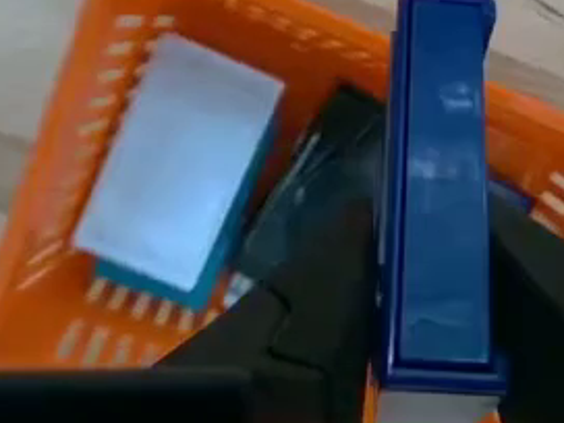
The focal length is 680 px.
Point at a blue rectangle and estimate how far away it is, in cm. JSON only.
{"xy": [440, 359], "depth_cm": 8.1}
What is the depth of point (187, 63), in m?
0.175
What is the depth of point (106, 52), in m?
0.157
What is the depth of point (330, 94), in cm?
18.9
